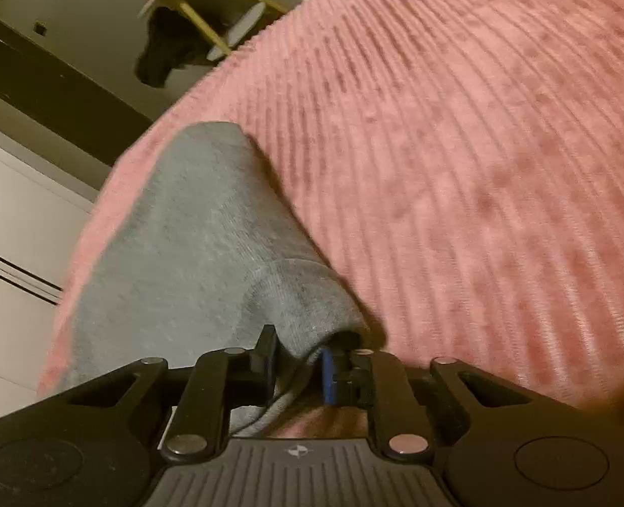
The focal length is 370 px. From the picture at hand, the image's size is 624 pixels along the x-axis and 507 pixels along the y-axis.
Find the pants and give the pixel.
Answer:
(192,248)

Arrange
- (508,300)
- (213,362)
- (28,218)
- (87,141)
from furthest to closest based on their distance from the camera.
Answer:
(87,141)
(28,218)
(508,300)
(213,362)

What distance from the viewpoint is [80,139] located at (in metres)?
2.615

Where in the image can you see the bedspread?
[494,158]

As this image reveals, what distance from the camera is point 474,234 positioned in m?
0.130

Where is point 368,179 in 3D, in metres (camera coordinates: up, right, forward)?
(0.036, 0.028, 0.180)

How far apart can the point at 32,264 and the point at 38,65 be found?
1919 mm

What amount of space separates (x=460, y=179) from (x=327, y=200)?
0.240ft

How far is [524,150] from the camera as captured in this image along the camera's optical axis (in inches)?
4.94

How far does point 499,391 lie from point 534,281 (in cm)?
5.2

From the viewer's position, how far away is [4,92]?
80.85 inches

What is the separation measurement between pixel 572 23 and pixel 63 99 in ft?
10.557

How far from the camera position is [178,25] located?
1.624 m

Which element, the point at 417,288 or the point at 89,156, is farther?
the point at 89,156

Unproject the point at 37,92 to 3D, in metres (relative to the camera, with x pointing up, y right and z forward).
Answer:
(1.287, -2.185, 2.165)

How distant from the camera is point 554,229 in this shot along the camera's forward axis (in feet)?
0.354

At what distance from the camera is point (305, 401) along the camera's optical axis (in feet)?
0.419

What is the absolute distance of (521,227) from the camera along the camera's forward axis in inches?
4.62

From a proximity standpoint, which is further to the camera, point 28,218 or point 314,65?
point 28,218
